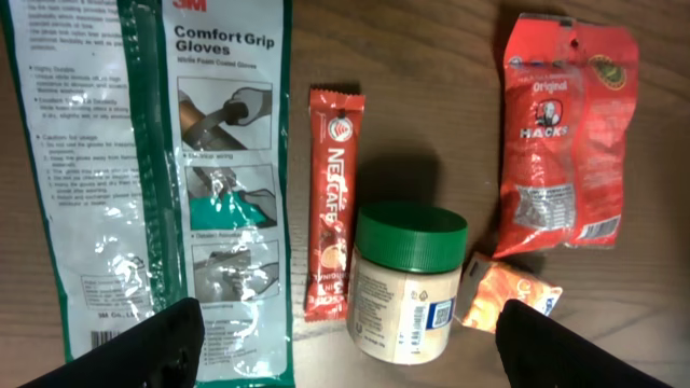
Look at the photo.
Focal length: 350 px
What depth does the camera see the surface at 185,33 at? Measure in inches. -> 7.0 inches
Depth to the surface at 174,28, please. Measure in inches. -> 6.9 inches
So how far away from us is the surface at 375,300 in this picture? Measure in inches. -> 7.7 inches
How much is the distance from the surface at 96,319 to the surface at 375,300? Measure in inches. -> 6.5 inches
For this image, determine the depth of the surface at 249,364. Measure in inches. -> 9.2 inches
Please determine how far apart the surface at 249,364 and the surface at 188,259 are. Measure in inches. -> 3.4 inches
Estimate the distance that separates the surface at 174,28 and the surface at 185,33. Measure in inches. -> 0.2 inches
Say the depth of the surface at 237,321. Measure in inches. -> 8.8 inches
